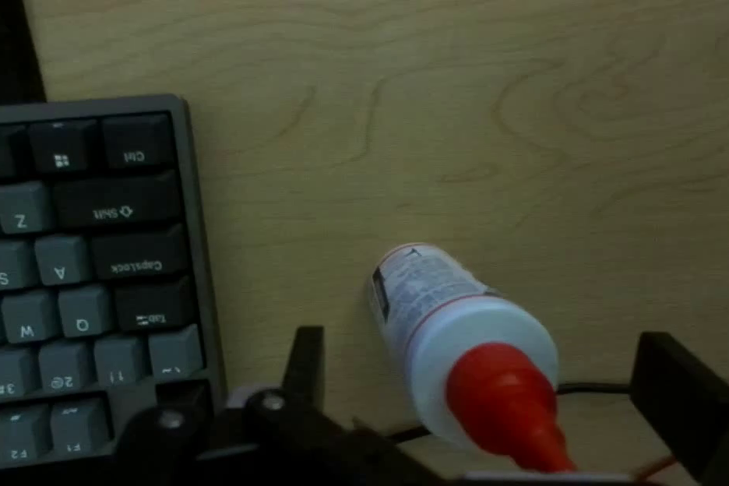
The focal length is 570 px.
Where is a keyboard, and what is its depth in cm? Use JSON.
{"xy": [44, 273], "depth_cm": 20.5}
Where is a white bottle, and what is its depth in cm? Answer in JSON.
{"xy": [429, 301], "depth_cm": 17.2}
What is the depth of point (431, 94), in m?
0.24
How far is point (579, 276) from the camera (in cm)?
26.4
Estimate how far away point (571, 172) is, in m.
0.25
